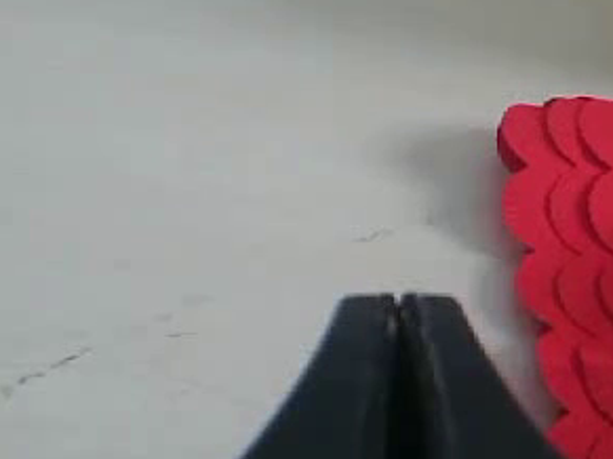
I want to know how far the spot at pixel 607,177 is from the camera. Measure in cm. 38.3 cm
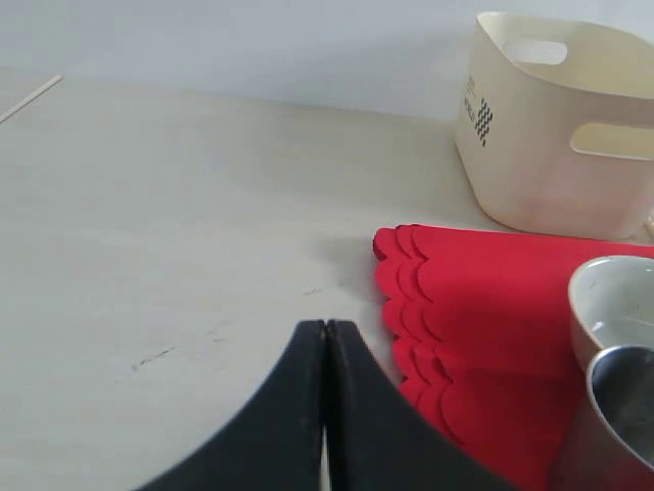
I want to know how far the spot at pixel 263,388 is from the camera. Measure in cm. 8.5 cm
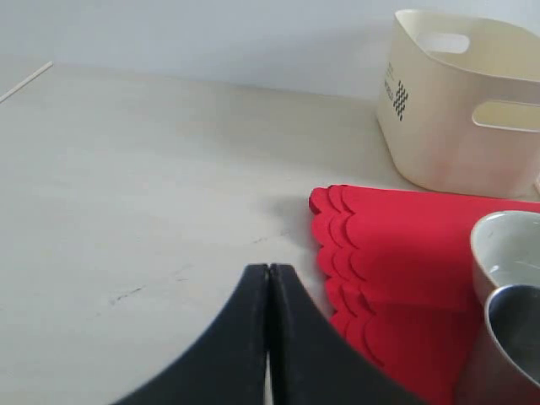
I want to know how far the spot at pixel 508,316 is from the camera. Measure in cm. 25.4 cm
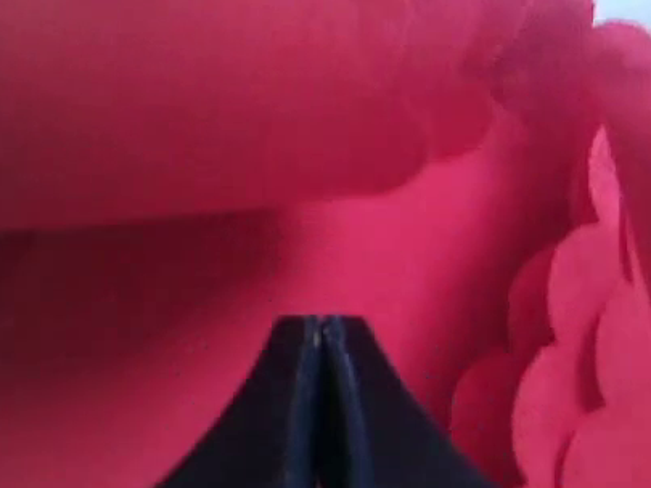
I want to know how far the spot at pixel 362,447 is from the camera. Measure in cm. 8.3 cm
